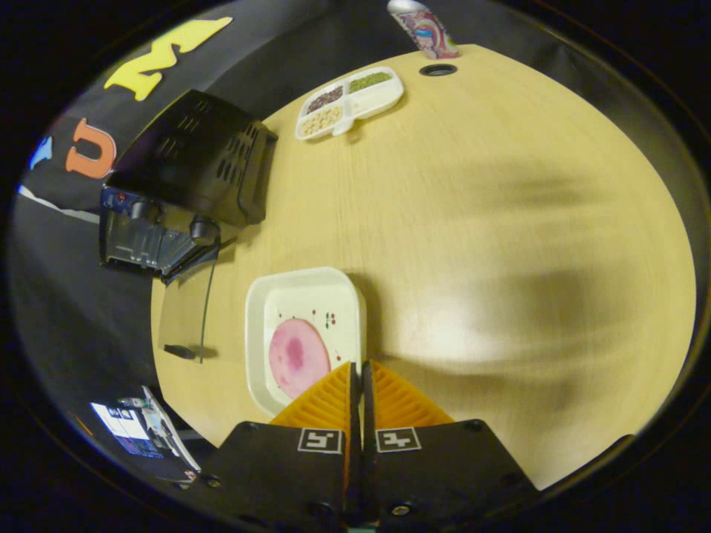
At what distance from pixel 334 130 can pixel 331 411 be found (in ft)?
0.910

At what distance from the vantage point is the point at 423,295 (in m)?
0.160

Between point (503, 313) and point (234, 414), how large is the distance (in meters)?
0.364

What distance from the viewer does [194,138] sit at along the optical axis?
194mm

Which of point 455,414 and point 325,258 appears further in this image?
point 325,258

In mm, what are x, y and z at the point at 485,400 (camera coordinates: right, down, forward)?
(86, 101, 116)

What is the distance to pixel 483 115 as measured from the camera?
0.156 metres

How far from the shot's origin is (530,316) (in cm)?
11.7

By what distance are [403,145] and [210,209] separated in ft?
0.690

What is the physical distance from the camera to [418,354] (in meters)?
0.150

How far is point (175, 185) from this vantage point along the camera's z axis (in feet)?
0.574

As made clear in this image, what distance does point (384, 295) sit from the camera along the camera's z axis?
0.175 m

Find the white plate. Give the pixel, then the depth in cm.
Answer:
(289,296), 20.7 cm

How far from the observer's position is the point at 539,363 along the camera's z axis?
104 mm

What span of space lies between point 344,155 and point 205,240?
189mm

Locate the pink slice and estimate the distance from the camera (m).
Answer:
[298,358], 0.178 m

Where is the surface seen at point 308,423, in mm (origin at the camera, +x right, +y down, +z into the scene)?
(-20, 76, 78)

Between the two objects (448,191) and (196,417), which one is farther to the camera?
(196,417)

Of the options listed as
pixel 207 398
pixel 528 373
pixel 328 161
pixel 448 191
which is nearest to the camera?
pixel 528 373
